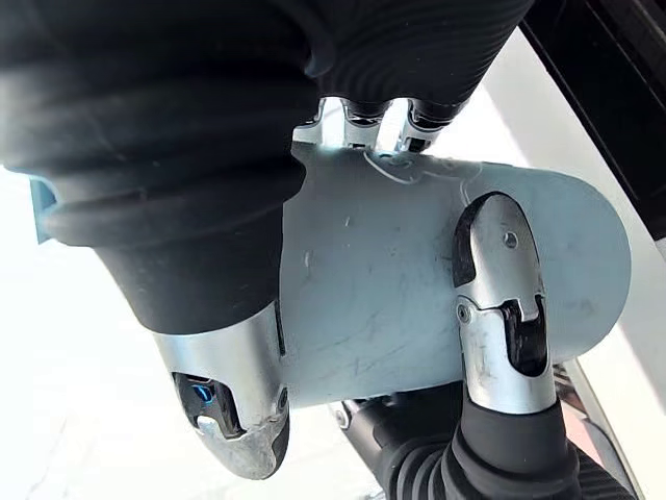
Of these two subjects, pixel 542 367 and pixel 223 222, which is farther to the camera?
pixel 542 367

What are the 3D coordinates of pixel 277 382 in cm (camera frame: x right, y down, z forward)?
(-1.3, 3.2, 8.4)

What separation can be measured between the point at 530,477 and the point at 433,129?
13.4cm

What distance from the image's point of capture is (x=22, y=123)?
0.151 ft

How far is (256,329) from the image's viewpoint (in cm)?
7.6

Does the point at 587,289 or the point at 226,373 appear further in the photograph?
the point at 587,289

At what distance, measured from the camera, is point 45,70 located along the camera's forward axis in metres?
0.042

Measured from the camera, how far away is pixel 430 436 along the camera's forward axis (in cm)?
12.2

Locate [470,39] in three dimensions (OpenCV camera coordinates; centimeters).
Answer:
(3.3, -5.1, 7.2)

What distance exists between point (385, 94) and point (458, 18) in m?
0.024

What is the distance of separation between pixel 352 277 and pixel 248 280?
3.8 cm

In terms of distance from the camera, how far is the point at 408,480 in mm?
114

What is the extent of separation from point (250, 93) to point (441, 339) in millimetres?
92

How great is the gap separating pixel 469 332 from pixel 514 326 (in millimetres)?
13

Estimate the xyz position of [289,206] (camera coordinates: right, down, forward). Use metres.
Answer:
(-0.009, -0.015, 0.086)

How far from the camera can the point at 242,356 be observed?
0.076 meters

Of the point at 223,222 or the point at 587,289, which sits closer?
the point at 223,222

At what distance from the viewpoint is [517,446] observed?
11.7 centimetres

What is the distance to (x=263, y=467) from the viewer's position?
9.1 cm

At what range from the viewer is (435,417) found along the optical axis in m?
0.129

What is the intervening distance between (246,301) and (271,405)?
3.1cm
